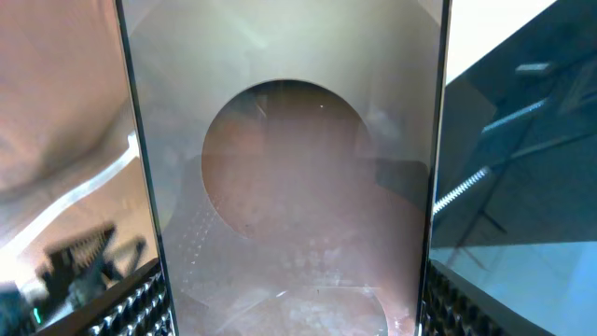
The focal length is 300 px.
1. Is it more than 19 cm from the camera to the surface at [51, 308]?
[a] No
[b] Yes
[b] Yes
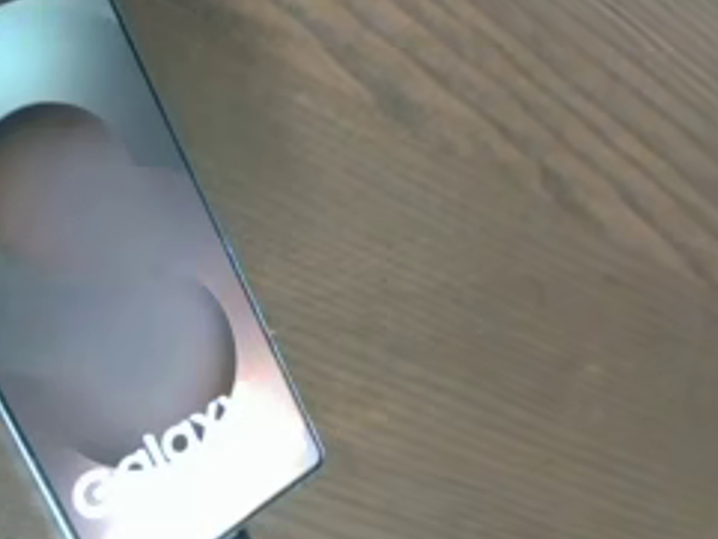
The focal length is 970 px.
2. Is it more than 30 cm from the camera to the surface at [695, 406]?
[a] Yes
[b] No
[a] Yes
